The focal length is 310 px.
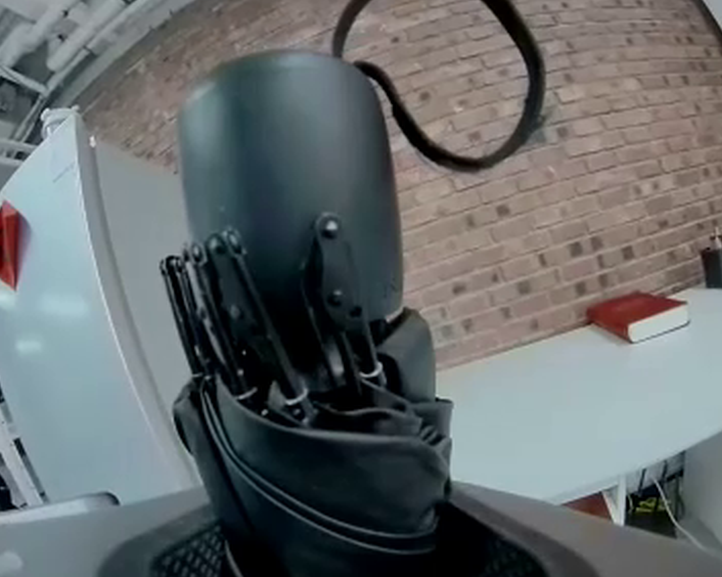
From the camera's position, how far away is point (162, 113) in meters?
1.08

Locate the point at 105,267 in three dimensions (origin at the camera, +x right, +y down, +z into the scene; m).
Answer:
(-0.415, -0.047, 0.422)

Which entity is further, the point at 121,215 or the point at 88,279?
the point at 121,215

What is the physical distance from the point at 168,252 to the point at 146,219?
83 mm

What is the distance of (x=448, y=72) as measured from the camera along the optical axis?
2.945ft

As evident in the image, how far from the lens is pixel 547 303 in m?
0.86

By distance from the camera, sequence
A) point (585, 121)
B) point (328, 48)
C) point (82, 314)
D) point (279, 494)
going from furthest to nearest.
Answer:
1. point (328, 48)
2. point (585, 121)
3. point (82, 314)
4. point (279, 494)

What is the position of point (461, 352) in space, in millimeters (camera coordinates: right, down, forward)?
(311, 194, 914)

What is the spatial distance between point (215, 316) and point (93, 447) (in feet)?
2.06

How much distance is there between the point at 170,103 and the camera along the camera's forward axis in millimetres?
1071

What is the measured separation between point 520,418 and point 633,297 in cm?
61.6

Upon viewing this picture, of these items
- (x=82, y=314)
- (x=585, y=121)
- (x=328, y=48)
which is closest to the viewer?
(x=82, y=314)

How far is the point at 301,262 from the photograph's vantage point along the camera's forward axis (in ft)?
0.24

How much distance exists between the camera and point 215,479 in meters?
0.06

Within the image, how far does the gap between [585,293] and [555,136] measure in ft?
1.64

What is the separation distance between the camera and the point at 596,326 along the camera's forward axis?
2.567 ft

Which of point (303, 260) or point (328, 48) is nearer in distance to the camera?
point (303, 260)

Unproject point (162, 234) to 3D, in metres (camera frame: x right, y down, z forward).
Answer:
(-0.425, -0.126, 0.602)

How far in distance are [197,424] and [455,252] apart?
91.9 centimetres

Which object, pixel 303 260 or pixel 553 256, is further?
pixel 553 256

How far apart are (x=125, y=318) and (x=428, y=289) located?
0.77 m

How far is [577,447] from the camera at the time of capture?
0.37m

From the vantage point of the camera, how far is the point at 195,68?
1050 mm
